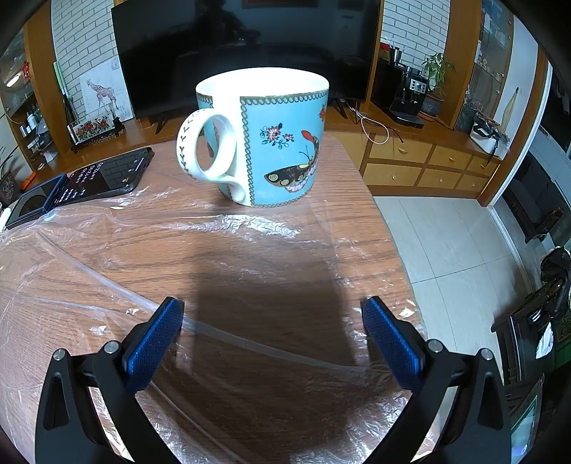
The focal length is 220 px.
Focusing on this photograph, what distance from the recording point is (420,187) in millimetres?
1242

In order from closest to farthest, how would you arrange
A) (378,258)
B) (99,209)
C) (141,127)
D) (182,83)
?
(378,258)
(99,209)
(182,83)
(141,127)

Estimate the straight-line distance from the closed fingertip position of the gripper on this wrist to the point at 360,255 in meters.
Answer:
0.059

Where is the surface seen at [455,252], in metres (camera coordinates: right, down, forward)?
(1.150, 0.075, 1.040)

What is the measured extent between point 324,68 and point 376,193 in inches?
32.37

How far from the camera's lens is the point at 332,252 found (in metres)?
0.131

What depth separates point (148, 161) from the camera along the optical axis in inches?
7.56

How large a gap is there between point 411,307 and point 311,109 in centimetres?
12.6

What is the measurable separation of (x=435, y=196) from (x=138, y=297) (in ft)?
5.950

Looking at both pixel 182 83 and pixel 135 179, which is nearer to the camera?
pixel 135 179

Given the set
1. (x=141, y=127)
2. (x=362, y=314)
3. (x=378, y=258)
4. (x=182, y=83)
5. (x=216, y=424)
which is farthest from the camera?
(x=141, y=127)

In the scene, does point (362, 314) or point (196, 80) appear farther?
point (196, 80)

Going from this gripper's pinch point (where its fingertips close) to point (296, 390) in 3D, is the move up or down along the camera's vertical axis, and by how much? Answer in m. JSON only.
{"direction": "down", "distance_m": 0.035}

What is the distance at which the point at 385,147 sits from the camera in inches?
39.04

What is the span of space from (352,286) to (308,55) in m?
1.076

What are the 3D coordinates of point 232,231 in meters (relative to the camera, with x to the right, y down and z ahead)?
(-0.027, -0.005, 0.140)

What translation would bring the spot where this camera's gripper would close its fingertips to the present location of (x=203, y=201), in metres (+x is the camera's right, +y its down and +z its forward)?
(-0.054, -0.066, 0.027)

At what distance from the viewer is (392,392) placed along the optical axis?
8.1 centimetres

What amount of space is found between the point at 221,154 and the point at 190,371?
11.6cm

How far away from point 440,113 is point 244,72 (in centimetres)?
181.3

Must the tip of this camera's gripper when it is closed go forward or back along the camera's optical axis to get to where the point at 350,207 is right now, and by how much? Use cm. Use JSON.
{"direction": "forward", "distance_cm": 2.3}

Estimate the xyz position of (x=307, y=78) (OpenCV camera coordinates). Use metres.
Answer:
(0.021, -0.105, 0.114)

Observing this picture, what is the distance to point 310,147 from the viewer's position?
12.4cm

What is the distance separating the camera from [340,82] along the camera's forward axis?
0.853 metres

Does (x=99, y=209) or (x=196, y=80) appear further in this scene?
(x=196, y=80)

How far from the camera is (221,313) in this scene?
0.109 m

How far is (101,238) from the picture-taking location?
0.451 feet
